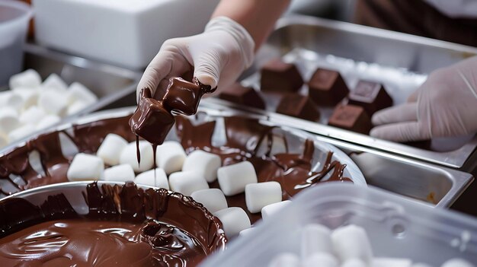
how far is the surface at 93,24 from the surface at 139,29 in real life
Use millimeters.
85 mm
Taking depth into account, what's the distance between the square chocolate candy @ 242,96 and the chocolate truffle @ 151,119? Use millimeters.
268 mm
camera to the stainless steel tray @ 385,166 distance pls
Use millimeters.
1068 mm
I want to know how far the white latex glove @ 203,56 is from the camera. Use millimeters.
1059 mm
